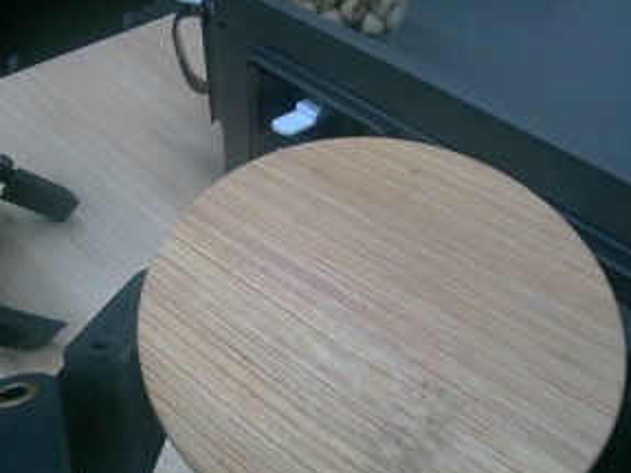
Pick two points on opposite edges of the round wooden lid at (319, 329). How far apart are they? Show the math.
Actual size ≈ 6.8 cm
Endpoints: (139, 332), (620, 326)
Size in pixels = √((620 - 139)² + (332 - 326)²) = 481 px
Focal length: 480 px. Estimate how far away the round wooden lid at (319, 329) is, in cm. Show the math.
Depth = focal length · actual size / size in pixels = 480 · 6.8 / 481 = 6.8 cm
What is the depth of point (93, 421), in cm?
7.1
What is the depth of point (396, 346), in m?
0.066
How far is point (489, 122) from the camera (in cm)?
14.6
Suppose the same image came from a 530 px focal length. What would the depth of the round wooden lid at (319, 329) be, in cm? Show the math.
Depth = focal length · actual size / size in pixels = 530 · 6.8 / 481 = 7.5 cm
